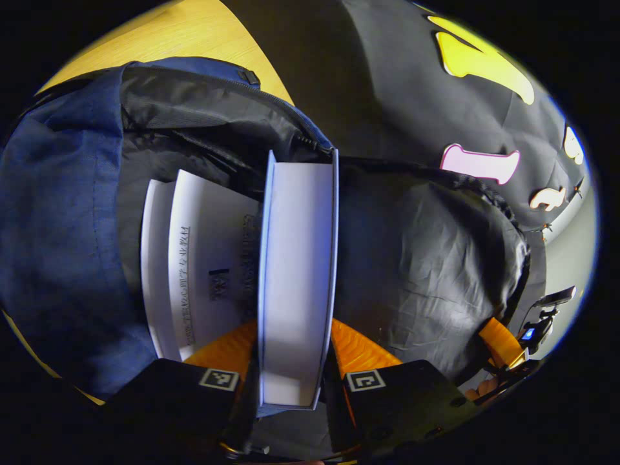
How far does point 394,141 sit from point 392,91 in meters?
0.168

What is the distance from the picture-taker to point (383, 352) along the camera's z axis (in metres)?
0.080

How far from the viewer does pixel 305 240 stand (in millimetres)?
89

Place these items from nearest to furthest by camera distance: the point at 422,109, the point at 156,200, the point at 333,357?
the point at 333,357
the point at 156,200
the point at 422,109

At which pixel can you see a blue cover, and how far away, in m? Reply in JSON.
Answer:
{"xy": [296, 258], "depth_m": 0.088}

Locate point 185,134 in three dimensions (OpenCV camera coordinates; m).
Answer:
(-0.089, -0.081, 0.112)

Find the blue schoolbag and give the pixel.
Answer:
(54, 227)

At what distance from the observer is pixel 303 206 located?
9.0cm

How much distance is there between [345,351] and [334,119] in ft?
1.627

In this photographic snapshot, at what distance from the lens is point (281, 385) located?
81 mm

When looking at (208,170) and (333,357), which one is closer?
(333,357)

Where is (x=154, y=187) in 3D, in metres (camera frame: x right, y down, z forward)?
(-0.100, -0.034, 0.102)

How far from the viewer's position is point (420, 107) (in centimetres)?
28.6

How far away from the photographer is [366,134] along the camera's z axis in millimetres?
436

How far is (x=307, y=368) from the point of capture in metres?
0.082

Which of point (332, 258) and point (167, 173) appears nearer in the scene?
point (332, 258)

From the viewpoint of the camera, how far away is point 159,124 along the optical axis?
0.088 metres

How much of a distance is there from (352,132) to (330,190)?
45.0 cm

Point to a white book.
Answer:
[196,258]

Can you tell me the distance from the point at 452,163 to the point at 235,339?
606 millimetres
